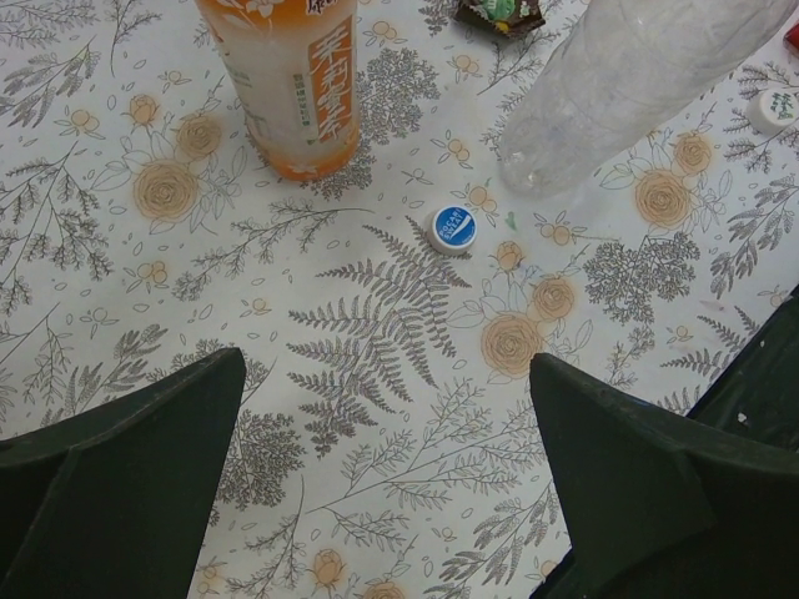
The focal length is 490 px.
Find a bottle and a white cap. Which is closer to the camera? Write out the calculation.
Bottle: at (637, 59), depth ~ 18.5 cm
White cap: at (451, 225), depth ~ 30.1 cm
Comparison: 18.5 < 30.1
Answer: bottle
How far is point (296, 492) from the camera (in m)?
0.29
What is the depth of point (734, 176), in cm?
33.8
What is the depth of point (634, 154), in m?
0.33
